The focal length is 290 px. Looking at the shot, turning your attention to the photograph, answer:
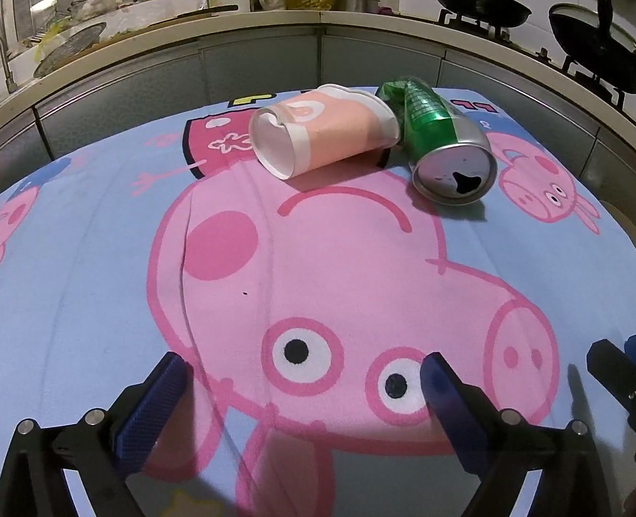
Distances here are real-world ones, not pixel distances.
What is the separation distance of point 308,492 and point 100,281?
0.15 m

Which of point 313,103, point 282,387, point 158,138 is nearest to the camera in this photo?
point 282,387

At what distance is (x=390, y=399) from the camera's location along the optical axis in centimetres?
10.3

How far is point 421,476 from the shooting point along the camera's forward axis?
8.3 cm

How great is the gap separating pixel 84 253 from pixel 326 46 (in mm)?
818

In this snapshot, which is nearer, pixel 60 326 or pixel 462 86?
pixel 60 326

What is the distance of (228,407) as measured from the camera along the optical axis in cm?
9.7

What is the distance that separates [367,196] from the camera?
17.8 cm

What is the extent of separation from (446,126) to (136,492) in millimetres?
224

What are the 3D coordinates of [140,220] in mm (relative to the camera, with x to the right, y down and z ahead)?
(-114, -26, 161)

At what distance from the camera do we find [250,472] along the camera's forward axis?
83 millimetres

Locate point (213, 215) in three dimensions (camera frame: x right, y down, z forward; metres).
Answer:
(-0.061, -0.026, 0.162)

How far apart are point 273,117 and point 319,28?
747 millimetres

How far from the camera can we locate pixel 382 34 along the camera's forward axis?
1.768ft

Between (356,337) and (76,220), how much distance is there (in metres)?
0.22

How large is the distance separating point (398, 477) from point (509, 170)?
0.27m

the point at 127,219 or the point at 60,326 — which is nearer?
the point at 60,326

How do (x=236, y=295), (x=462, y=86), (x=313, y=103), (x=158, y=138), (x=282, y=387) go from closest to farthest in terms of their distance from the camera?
(x=282, y=387) < (x=236, y=295) < (x=313, y=103) < (x=158, y=138) < (x=462, y=86)

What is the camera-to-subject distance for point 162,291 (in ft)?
0.42

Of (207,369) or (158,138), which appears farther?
(158,138)

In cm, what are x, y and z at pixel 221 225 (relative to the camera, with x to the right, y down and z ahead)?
(-5.4, -1.9, 15.7)

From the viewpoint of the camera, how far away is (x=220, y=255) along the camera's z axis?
0.470 ft

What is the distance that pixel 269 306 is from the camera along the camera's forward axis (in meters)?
0.13
